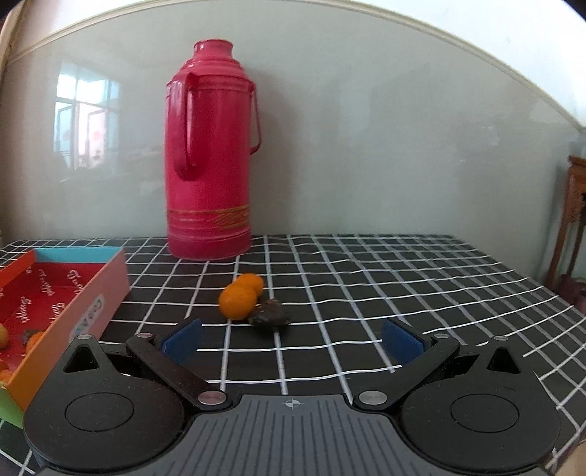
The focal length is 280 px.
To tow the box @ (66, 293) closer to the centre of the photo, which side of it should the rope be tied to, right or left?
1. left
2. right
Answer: 2
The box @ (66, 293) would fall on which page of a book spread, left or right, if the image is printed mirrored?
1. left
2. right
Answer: 2
